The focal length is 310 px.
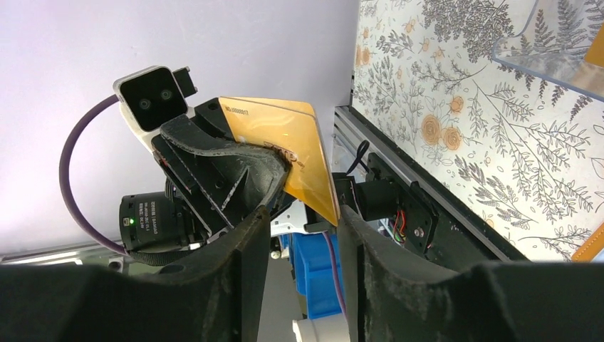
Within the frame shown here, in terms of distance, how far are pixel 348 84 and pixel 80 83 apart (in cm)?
54.2

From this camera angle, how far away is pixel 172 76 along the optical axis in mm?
243

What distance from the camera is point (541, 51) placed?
0.245 metres

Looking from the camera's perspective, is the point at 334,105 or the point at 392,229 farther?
the point at 334,105

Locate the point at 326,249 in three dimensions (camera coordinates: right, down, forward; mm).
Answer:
(57, 195, 807)

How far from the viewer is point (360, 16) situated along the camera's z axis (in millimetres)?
544

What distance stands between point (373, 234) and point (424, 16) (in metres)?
0.366

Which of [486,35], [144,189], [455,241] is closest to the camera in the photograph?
[486,35]

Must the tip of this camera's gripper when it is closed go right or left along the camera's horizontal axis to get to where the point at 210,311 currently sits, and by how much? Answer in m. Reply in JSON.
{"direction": "left", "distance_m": 0.018}

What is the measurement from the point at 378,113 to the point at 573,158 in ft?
1.045

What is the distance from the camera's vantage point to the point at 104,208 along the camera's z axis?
721 mm

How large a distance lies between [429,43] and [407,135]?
12.8cm

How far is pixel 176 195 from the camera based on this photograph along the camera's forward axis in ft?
0.932

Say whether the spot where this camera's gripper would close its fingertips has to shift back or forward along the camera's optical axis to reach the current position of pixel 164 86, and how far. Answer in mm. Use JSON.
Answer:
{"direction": "forward", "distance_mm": 92}

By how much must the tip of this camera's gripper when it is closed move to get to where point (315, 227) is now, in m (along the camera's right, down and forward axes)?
(0.017, 0.059, 0.299)

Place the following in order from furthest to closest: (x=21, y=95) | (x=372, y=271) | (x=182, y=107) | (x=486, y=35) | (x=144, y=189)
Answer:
(x=144, y=189), (x=21, y=95), (x=486, y=35), (x=182, y=107), (x=372, y=271)

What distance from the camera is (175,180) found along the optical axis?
0.743 feet

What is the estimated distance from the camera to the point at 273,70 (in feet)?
2.141

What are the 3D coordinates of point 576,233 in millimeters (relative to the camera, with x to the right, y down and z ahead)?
(211, 46, 236)

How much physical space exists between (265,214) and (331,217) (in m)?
0.032

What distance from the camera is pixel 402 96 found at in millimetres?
447

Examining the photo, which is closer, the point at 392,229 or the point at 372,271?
the point at 372,271

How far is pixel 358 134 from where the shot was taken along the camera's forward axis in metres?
0.612

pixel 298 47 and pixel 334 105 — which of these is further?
pixel 334 105

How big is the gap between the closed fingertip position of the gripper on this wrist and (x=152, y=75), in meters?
0.171

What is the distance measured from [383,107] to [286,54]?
256 mm

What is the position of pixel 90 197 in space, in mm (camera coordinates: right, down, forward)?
(-490, 53, 699)
